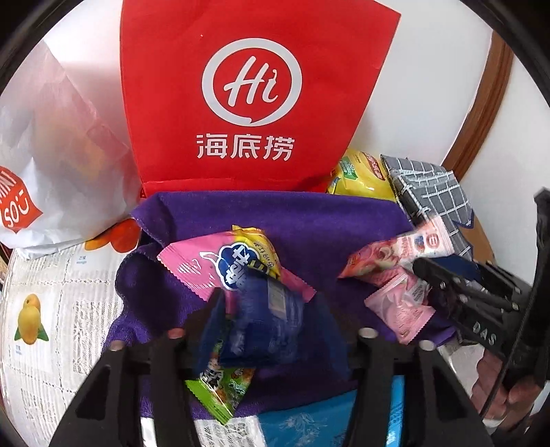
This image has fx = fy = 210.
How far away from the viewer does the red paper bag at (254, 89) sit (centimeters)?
roughly 14.2 centimeters
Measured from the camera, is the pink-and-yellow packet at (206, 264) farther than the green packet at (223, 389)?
yes
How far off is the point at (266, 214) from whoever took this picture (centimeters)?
roughly 24.1 centimeters
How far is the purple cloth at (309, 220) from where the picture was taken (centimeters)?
roughly 25.4 centimeters
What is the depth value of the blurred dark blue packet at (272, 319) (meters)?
roughly 0.114 meters
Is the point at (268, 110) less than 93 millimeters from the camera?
no
